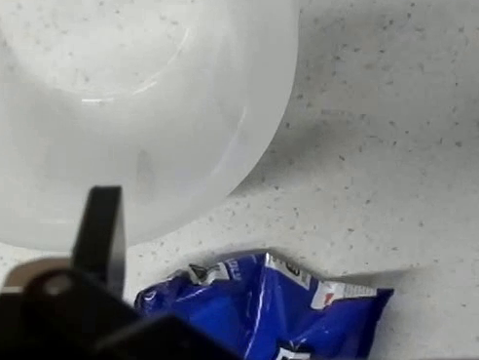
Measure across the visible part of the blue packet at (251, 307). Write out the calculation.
Real size ≈ 12.1 cm
Edge pixels: (163, 280), (371, 344)
Size in pixels = sqrt((371 - 163)^2 + (344 - 280)^2) = 218 px
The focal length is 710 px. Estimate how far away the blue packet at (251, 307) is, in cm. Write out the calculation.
Distance from the camera = focal length * real size / size in pixels = 710 * 12.1 / 218 = 39.4 cm
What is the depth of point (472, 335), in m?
0.422
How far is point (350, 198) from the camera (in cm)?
39.9
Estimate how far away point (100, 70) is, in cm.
38.2
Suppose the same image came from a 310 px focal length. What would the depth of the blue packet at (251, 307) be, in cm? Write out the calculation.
Distance from the camera = focal length * real size / size in pixels = 310 * 12.1 / 218 = 17.2 cm
